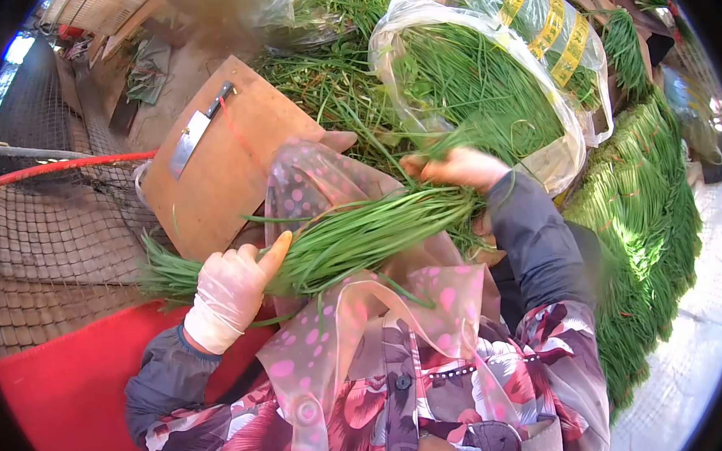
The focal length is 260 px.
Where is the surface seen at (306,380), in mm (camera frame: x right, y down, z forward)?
(-43, 123, 172)

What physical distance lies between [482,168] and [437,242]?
0.612ft

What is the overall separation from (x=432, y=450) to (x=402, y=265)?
0.286 m

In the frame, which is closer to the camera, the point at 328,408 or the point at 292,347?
the point at 328,408

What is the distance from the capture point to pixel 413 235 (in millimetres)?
322

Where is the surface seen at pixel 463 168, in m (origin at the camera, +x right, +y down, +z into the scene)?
(0.133, -0.074, 0.306)

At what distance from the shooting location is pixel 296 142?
374 millimetres

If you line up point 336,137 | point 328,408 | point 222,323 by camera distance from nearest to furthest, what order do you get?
point 328,408, point 222,323, point 336,137

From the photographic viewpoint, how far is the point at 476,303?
0.216m

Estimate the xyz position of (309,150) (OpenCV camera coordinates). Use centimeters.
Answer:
(-7.7, -11.2, 36.8)

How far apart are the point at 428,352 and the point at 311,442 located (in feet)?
0.402

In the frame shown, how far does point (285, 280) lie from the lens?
27.5 cm

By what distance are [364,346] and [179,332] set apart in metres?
0.201

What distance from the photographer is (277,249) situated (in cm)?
26.7

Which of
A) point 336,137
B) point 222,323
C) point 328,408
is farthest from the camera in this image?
point 336,137

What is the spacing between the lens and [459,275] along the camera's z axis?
24.3cm

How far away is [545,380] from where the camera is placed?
144 mm

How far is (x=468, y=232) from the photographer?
68.0 centimetres

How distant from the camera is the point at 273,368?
0.195m

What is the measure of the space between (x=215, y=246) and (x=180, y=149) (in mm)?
270

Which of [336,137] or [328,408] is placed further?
[336,137]

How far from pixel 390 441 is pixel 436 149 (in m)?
0.335
